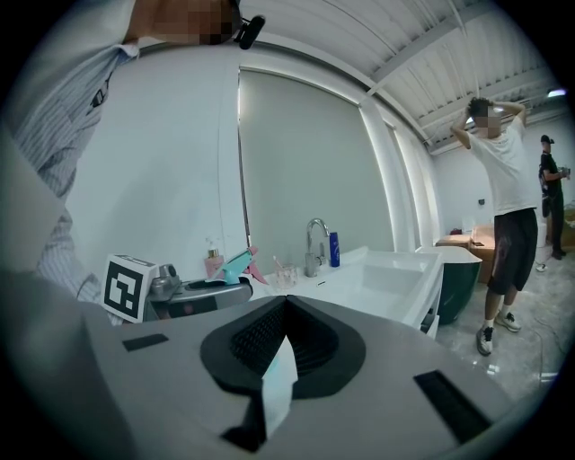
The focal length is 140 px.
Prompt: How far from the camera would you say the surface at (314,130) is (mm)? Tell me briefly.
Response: About 1013 mm.

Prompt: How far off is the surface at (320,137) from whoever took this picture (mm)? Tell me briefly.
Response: About 1028 mm from the camera.

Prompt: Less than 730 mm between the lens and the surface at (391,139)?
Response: no

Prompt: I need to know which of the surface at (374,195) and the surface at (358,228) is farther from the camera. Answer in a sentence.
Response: The surface at (374,195) is further away.

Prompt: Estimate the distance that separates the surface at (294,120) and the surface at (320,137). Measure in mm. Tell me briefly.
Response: Somewhere around 261 mm.

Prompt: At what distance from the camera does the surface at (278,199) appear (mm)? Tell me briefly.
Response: About 813 mm from the camera.

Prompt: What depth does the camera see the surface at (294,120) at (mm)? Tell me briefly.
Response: Approximately 938 mm.

